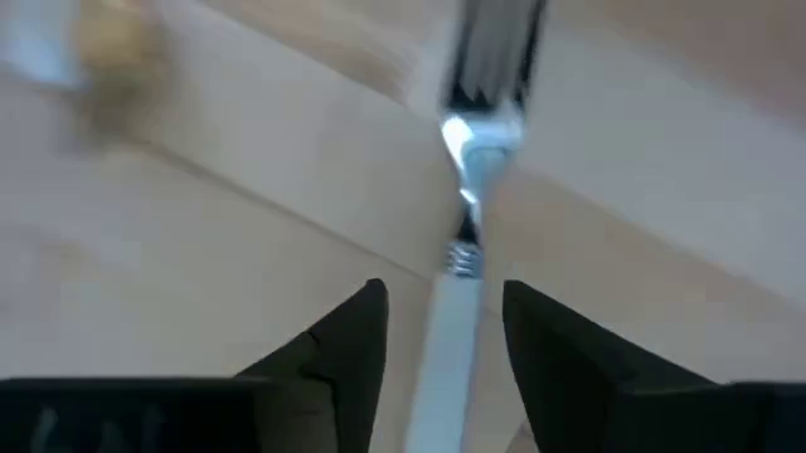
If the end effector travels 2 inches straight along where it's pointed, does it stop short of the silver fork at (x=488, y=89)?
No
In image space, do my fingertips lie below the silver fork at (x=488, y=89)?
Yes
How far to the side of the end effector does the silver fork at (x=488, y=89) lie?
Right 12 millimeters
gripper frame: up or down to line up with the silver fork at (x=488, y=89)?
Up
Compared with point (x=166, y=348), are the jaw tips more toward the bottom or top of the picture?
Top
